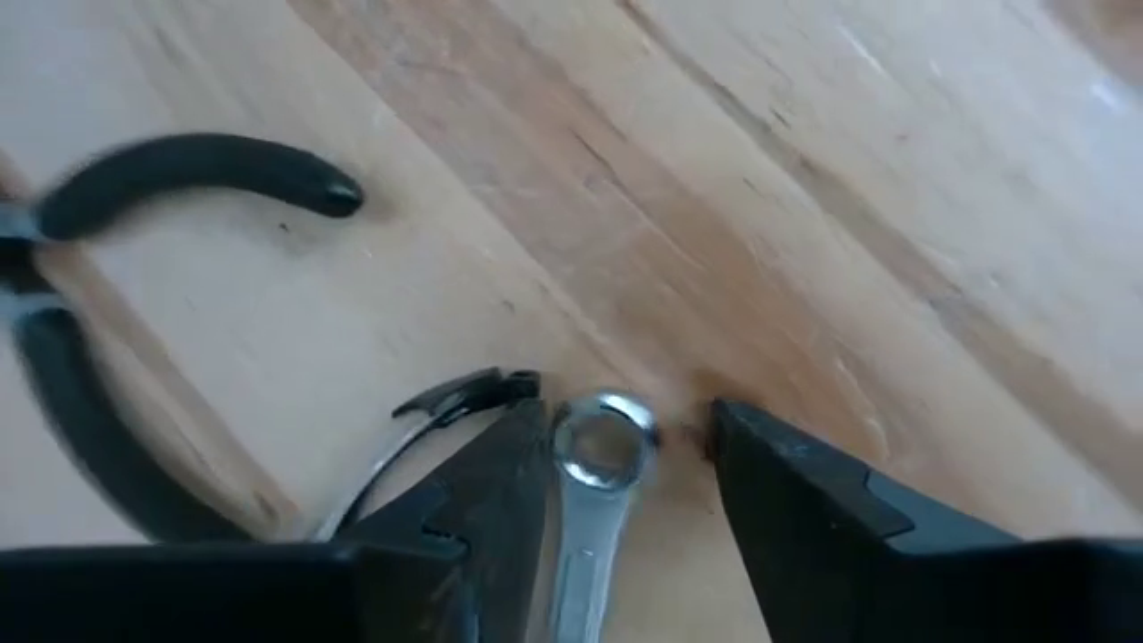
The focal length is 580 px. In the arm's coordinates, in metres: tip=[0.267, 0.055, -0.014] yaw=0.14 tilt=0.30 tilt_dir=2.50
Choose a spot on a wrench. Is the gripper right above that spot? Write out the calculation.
Wrench: at (593, 468)
Where the gripper would land: (638, 421)
Offset right in the picture ≈ -0.007 m
Offset up in the picture ≈ -0.007 m
Picture right, in the arm's axes = (cos(yaw), sin(yaw)) = (cos(0.14), sin(0.14)) = (0.990, 0.140)
Picture up, in the arm's axes = (-sin(yaw), cos(yaw)) = (-0.140, 0.990)
Move = offset right * picture right + offset up * picture up = -0.007 * (0.990, 0.140) + (-0.007) * (-0.140, 0.990) = (-0.006, -0.008) m
Target = tip + move = (0.267, 0.055) + (-0.006, -0.008) = (0.261, 0.047) m
Distance to move = sqrt((-0.006)^2 + (-0.008)^2) = 0.010 m
Lined up (within 0.02 m)? 0.010 < 0.02, so yes
